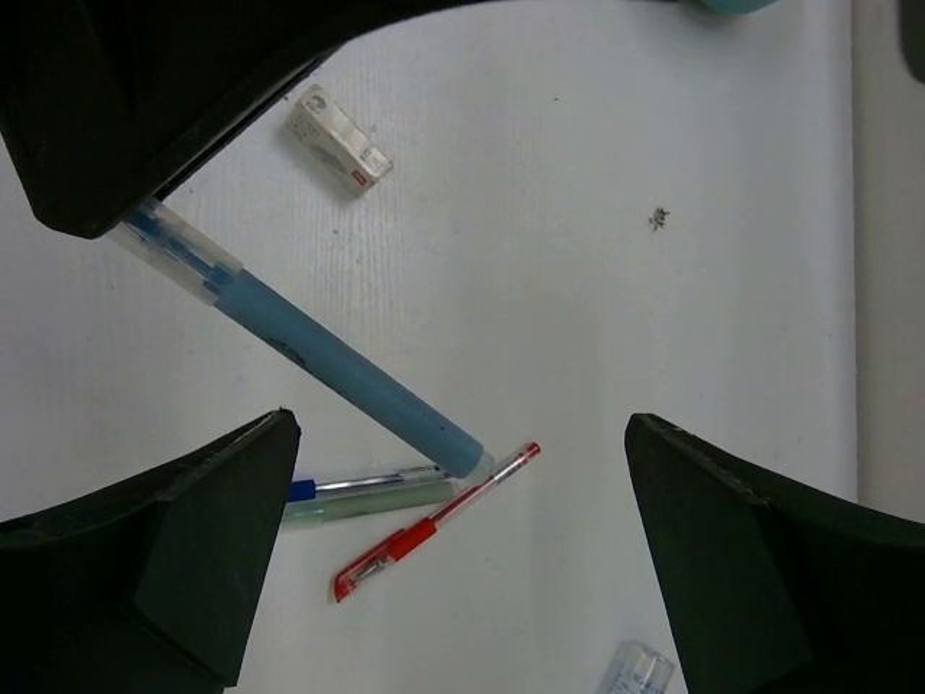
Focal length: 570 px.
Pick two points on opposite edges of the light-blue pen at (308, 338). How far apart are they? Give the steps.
Actual size ≈ 1.1 cm
Edges: (293, 361), (320, 323)
Size in pixels = sqrt((320 - 293)^2 + (361 - 323)^2) = 47 px
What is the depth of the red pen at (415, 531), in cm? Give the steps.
Actual size ≈ 14.7 cm
Edges: (334, 589), (539, 446)
Size in pixels = sqrt((539 - 334)^2 + (589 - 446)^2) = 250 px
Depth = focal length * actual size / size in pixels = 570 * 14.7 / 250 = 33.5 cm
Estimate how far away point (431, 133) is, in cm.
33.6
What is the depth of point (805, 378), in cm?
50.0
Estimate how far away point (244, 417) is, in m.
0.286
